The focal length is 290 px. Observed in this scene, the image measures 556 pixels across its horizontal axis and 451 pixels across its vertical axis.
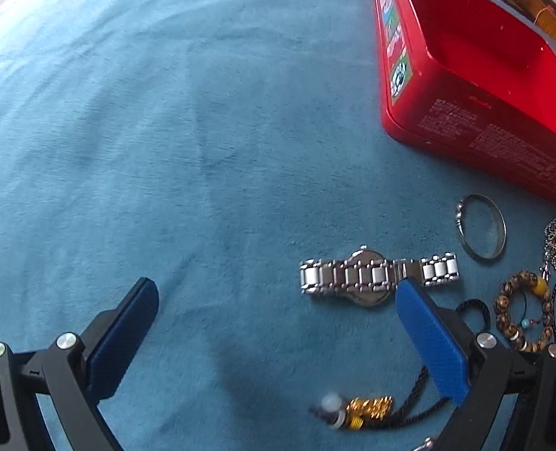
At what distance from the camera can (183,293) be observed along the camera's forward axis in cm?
13.7

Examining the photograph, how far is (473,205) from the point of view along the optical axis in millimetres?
173

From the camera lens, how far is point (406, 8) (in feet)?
0.48

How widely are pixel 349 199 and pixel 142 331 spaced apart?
0.13 meters

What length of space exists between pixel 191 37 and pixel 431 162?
211 millimetres

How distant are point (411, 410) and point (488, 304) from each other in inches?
3.40

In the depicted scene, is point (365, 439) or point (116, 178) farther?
point (116, 178)

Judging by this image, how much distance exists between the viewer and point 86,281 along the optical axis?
0.13m

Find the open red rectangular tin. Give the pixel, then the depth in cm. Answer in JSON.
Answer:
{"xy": [485, 79], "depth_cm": 22.8}

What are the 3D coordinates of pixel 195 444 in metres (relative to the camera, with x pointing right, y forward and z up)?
(-0.042, 0.114, -0.115)

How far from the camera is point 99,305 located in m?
0.13

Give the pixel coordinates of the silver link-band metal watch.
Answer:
(379,276)

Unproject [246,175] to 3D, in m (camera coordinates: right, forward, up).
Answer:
(-0.018, 0.160, 0.028)

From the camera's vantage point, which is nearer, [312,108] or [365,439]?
[365,439]

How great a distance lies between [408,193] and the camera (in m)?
0.17

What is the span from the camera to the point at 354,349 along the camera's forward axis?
138 millimetres

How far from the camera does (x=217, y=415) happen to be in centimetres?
12.1

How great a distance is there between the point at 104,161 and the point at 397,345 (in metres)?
0.20

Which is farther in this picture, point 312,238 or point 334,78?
point 334,78
